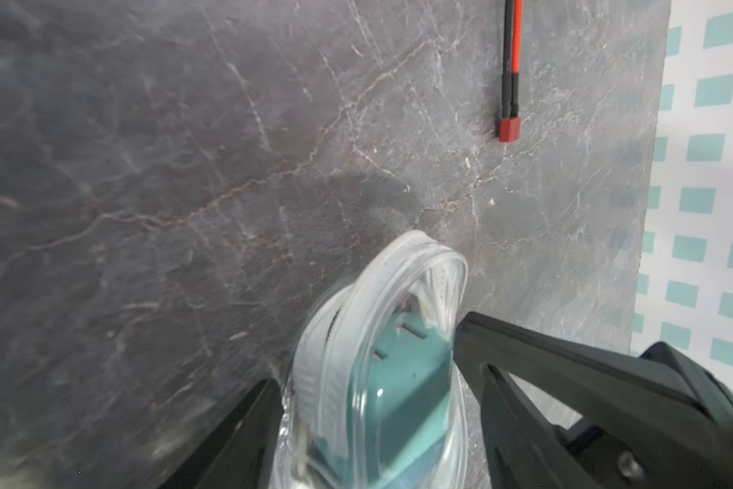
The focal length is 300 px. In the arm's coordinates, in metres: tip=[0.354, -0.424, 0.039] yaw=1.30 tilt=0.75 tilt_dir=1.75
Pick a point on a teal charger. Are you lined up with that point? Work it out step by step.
Teal charger: at (398, 409)
Where the gripper would land if lowered vertically: (377, 398)
Gap right in the image ≈ 0.005 m
Gap up in the image ≈ -0.005 m
Image right, in the arm's axes = (cos(yaw), sin(yaw)) = (cos(1.30), sin(1.30)) = (0.267, 0.964)
Image up, in the arm's axes = (-sin(yaw), cos(yaw)) = (-0.964, 0.267)
Move = gap right · image right + gap up · image up = 0.005 · (0.267, 0.964) + (-0.005) · (-0.964, 0.267) = (0.006, 0.003) m
New position = tip + move = (0.354, -0.424) + (0.006, 0.003) = (0.360, -0.421) m
Distance to move = √(0.006² + 0.003²) = 0.007 m
Lined up (within 0.02 m)? 0.007 < 0.02, so yes
